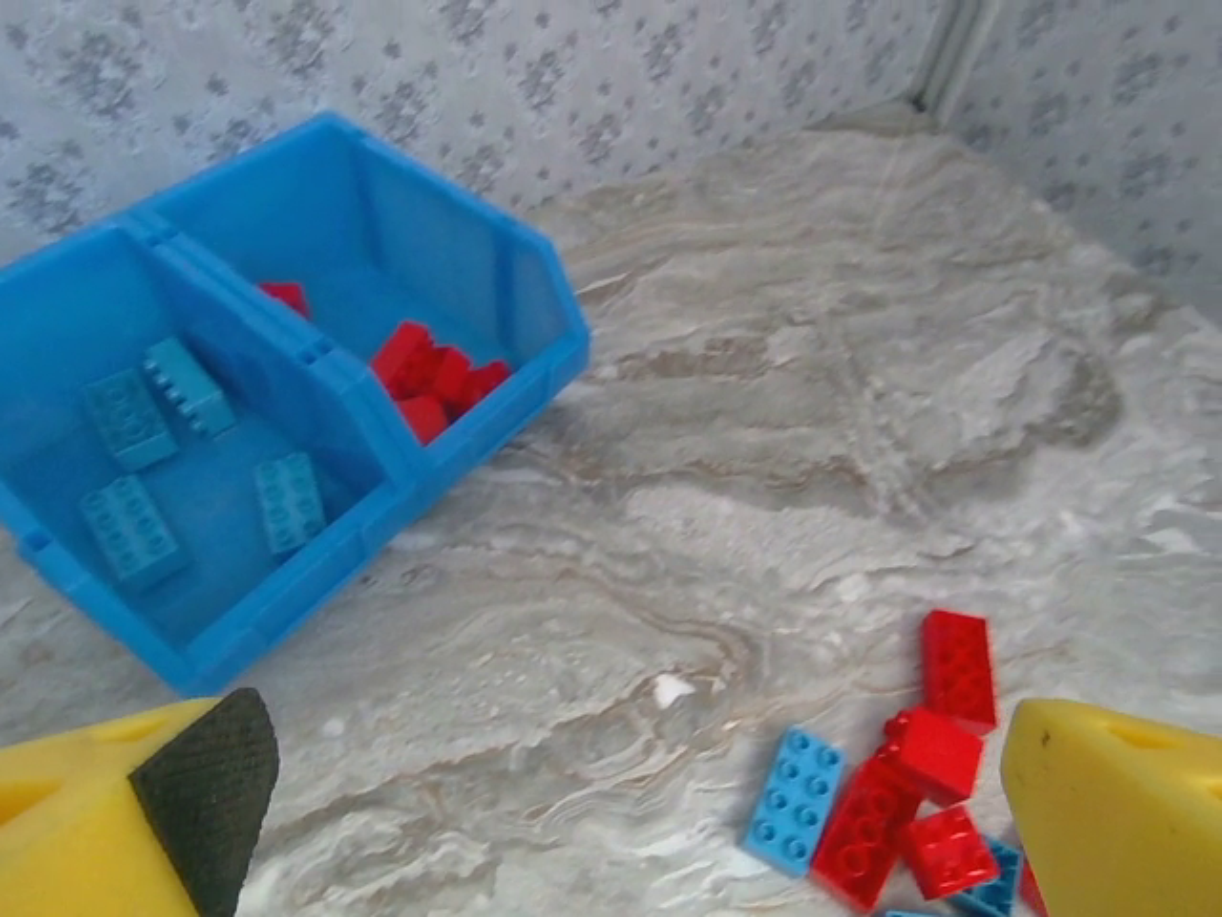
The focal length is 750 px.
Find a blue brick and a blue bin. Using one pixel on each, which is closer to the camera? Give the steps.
Blue brick: at (783, 835), depth ~ 35.9 cm
Blue bin: at (329, 211), depth ~ 53.9 cm
Comparison: 35.9 < 53.9
Closer to the camera: blue brick
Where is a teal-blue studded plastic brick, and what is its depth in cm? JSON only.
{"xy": [1003, 889], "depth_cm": 35.0}
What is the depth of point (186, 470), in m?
0.463
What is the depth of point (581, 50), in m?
0.587
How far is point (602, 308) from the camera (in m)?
0.585
